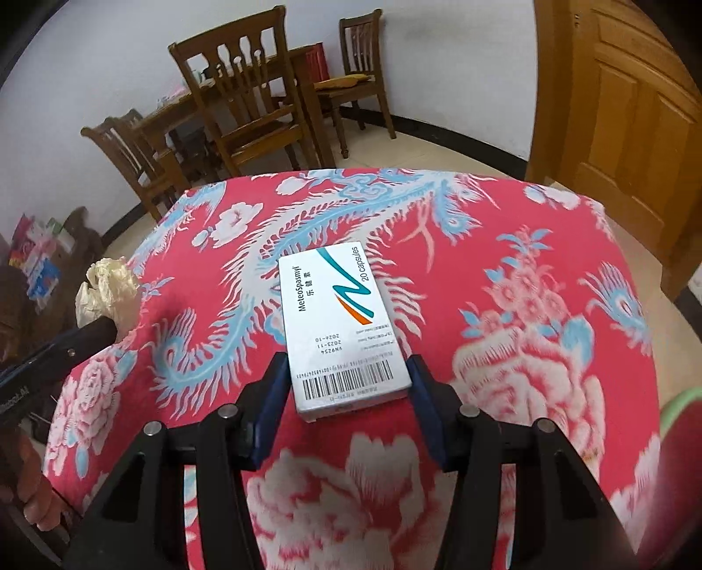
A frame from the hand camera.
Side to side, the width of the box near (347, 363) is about 5 centimeters.
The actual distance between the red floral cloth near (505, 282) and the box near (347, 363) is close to 12 centimeters.
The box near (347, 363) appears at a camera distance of 11 centimeters.
